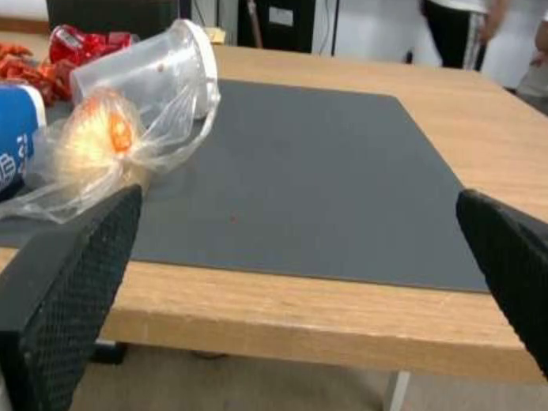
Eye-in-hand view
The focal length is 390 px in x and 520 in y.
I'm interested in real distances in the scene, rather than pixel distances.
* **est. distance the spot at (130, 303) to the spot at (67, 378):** 6 inches
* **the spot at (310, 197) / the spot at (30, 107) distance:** 9 inches
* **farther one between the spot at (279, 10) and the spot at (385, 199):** The spot at (279, 10)
